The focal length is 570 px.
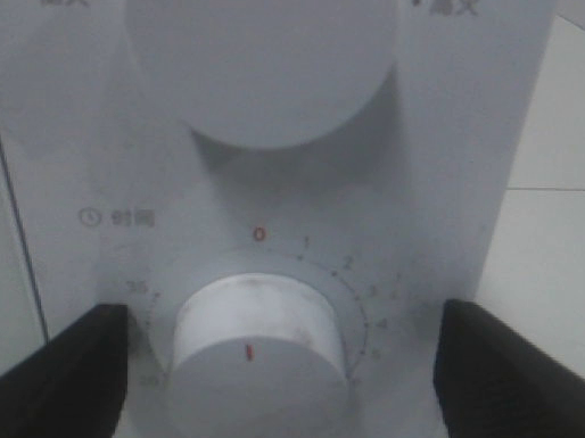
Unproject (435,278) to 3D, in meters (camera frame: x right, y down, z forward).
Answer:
(0.030, 0.012, 0.120)

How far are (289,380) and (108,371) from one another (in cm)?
3.4

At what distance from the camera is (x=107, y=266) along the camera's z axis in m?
0.115

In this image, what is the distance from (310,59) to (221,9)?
0.044 ft

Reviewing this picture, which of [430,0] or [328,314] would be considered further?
[328,314]

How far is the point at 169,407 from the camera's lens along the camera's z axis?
0.115 m

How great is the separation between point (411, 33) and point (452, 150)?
0.024 metres

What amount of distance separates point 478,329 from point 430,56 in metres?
0.049

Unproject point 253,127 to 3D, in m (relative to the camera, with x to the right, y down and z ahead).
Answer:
(-0.006, -0.013, 0.082)

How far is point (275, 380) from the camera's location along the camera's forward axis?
0.367ft

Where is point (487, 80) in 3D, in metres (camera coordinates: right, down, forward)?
(0.033, -0.024, 0.096)

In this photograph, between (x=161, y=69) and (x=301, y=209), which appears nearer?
(x=161, y=69)

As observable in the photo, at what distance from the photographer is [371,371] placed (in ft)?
0.442

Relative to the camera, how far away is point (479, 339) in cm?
10.1

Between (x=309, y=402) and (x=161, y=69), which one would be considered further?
(x=309, y=402)

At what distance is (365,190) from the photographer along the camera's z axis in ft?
0.352

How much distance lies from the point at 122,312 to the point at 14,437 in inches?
1.68

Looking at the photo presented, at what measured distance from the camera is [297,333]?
0.108 metres

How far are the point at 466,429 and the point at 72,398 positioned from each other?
0.070m

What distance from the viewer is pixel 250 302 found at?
0.111 metres

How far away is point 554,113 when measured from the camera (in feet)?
1.707
